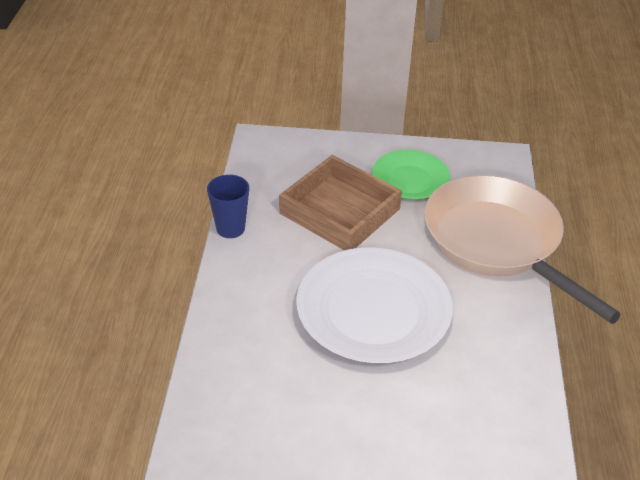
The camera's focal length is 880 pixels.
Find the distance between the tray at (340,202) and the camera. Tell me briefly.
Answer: Roughly 1.62m.
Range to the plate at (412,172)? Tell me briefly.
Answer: I'd estimate 1.69m.
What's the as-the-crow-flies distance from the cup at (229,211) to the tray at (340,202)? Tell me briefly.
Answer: The distance is about 0.23m.
